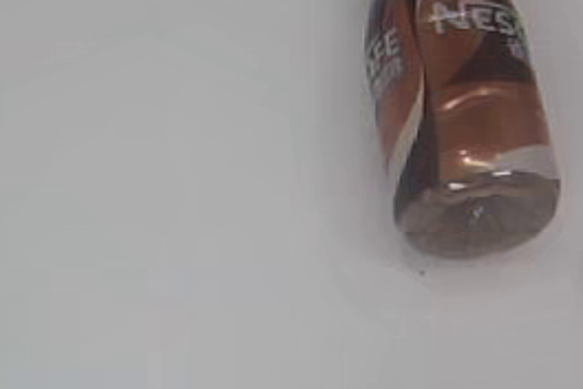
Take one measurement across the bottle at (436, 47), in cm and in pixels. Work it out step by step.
True span: about 5.3 cm
Opposite edges: (367, 61), (521, 31)
Apparent span = sqrt((521 - 367)^2 + (61 - 31)^2) = 157 px
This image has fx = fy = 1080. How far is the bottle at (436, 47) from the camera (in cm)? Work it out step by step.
Distance = focal length * true span / apparent span = 1080 * 5.3 / 157 = 36.5 cm
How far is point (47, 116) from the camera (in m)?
0.398
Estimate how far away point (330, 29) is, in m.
0.420
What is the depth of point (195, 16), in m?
0.418
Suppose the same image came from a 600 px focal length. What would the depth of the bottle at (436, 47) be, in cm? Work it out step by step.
Distance = focal length * true span / apparent span = 600 * 5.3 / 157 = 20.3 cm
